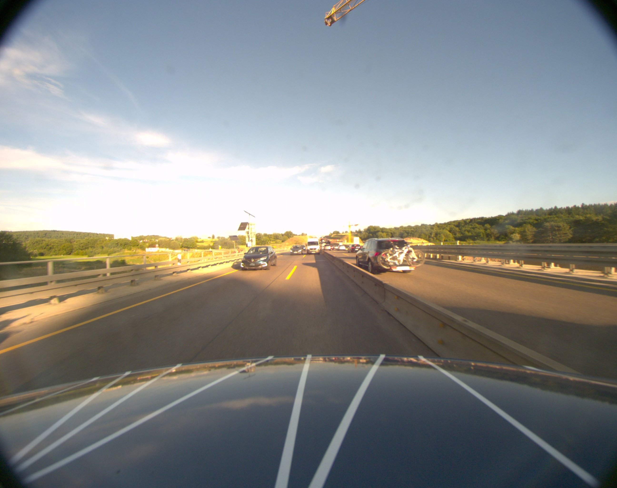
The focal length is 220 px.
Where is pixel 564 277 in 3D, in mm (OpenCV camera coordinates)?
(9752, 1189, 8279)

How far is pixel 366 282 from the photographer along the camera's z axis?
6617 mm

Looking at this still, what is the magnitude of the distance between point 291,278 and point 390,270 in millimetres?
4880

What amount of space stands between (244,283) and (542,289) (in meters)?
10.8

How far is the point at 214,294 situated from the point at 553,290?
1105 centimetres

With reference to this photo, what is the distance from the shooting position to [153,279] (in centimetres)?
970

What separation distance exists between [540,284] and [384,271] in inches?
210

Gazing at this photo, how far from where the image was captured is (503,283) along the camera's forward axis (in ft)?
26.4

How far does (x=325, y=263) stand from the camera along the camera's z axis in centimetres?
1800

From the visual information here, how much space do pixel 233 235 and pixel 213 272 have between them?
60.8 feet

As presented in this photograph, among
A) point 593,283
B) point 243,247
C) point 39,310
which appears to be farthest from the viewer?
point 243,247

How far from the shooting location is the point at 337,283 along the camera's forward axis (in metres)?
9.12

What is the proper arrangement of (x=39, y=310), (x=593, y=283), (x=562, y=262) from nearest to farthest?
(x=39, y=310), (x=593, y=283), (x=562, y=262)

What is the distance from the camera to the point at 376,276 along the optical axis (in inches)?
413

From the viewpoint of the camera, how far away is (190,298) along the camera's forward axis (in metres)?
7.33

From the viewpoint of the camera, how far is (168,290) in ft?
29.1

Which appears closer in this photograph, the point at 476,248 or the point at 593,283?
the point at 593,283

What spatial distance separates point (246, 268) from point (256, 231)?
17948 millimetres

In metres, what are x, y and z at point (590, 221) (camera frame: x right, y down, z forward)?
(92.79, -8.09, 71.63)

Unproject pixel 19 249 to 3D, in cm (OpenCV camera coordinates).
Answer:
(-4240, 40, 3164)

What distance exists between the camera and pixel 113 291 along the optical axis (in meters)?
8.36

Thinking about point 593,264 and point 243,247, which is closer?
point 593,264

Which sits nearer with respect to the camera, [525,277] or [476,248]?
[525,277]
